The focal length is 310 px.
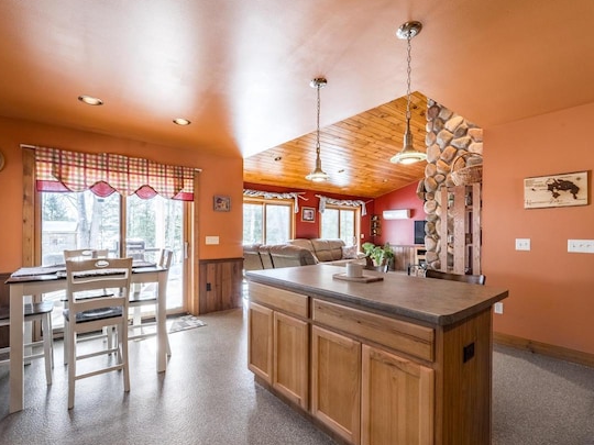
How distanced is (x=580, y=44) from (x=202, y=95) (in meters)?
2.58

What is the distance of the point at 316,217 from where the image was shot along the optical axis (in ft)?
29.1

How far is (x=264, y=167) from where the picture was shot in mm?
6700

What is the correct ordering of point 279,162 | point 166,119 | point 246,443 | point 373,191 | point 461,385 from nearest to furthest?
point 461,385
point 246,443
point 166,119
point 279,162
point 373,191

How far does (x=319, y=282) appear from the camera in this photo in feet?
6.37

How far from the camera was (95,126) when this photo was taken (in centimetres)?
333

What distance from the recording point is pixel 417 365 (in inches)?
52.5

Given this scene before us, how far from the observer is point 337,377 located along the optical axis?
1.70m

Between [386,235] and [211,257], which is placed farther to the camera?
[386,235]

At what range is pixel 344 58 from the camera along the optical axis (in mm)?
2111

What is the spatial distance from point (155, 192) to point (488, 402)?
382 cm

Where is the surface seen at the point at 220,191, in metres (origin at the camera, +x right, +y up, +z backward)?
(-1.13, 0.45, -4.58)

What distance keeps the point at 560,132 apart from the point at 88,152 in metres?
4.76

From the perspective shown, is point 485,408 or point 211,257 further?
point 211,257

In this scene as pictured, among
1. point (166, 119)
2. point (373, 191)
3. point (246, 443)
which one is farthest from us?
point (373, 191)

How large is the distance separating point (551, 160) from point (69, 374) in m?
4.25

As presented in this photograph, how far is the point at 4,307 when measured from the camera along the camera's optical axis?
98.5 inches

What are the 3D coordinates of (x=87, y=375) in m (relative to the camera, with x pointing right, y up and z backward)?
(-1.44, -1.05, -2.08)

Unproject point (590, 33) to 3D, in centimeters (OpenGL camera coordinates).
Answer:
(163, 105, -182)

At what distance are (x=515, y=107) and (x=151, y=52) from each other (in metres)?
2.98

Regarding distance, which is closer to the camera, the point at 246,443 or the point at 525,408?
the point at 246,443

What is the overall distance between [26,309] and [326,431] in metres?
2.41

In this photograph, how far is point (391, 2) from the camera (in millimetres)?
1583
